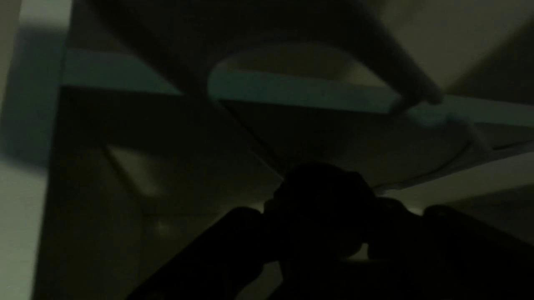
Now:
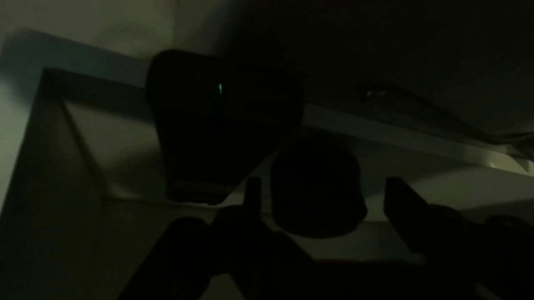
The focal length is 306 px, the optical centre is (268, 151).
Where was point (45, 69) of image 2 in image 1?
moved
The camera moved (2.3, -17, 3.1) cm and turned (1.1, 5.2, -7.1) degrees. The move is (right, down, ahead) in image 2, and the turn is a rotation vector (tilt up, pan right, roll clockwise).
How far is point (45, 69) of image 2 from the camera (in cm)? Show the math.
Same point in image 1: it moved, so can't triangulate
Estimated depth ≈ 11.5 cm
